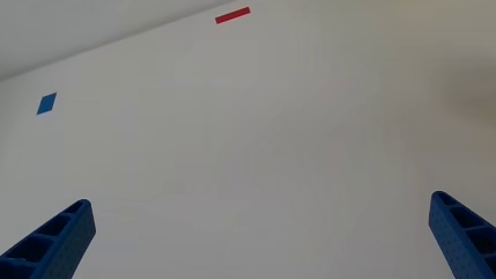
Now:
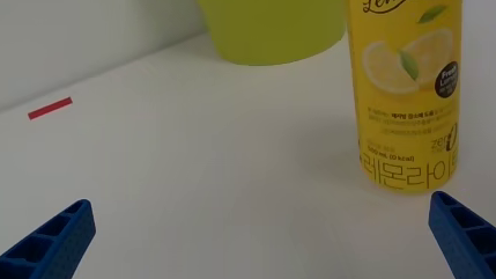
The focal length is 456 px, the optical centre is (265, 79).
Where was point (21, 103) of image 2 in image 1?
[210, 8]
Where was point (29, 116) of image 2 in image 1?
[216, 20]
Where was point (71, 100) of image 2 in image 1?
[249, 9]
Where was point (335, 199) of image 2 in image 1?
[474, 137]
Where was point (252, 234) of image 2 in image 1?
[394, 153]
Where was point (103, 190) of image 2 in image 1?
[274, 93]
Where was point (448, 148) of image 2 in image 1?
out of view
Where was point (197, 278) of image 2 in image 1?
[344, 178]
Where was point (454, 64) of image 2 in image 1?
out of view
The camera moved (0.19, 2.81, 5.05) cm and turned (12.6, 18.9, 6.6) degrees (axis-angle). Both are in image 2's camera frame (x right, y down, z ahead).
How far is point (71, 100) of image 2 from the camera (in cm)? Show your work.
Match in image 1: (249, 9)
Lens distortion: small
Without the rotation = (249, 9) rotated by (-12.6, -18.9, -6.6) degrees = (89, 121)
Disparity in y = 121 - 100 = 21 px
Pixels from centre = 121 - 79 = 42 px
Depth = (focal length · move down - pixels from centre · move ahead) / disparity = (456 · 2.81 - 42 · 5.05) / 21 = (1281.36 - 212.1) / 21 = 1069.26 / 21 = 50.9 cm
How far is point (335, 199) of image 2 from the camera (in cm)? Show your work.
Match in image 1: (474, 137)
Lens distortion: small
Without the rotation = (474, 137) rotated by (-12.6, -18.9, -6.6) degrees = (326, 218)
Disparity in y = 218 - 199 = 19 px
Pixels from centre = 218 - 79 = 139 px
Depth = (focal length · move down - pixels from centre · move ahead) / disparity = (456 · 2.81 - 139 · 5.05) / 19 = (1281.36 - 701.95) / 19 = 579.41 / 19 = 30.5 cm
